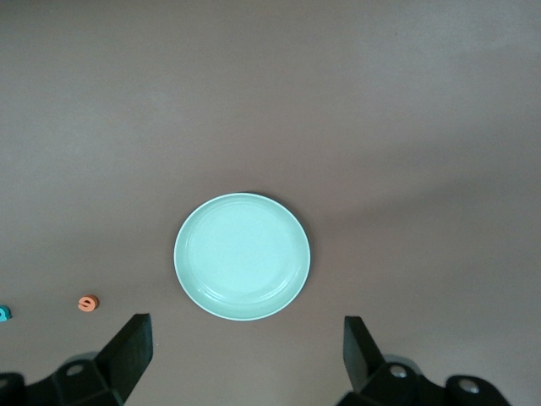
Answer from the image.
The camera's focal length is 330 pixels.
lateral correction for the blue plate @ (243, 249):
Left
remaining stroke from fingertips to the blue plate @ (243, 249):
0.328 m
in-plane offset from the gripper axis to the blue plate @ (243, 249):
Left 0.031 m, down 0.046 m
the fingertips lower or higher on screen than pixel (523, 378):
Higher
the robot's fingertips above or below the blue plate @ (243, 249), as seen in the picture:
Below
